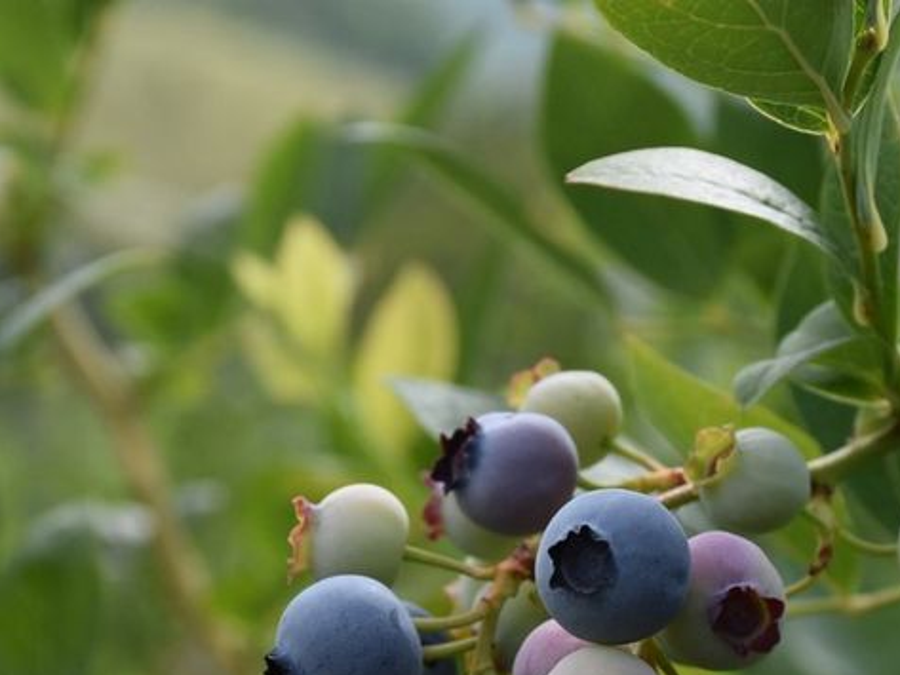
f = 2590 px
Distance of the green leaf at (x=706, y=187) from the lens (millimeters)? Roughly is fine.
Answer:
232 mm
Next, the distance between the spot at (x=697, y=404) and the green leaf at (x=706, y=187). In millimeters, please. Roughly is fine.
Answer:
47 mm
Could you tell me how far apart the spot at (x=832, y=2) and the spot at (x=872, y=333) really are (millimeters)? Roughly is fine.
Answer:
35 mm
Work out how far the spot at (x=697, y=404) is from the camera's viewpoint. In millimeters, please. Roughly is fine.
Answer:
275 mm
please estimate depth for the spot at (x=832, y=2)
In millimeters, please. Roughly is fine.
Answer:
228 mm
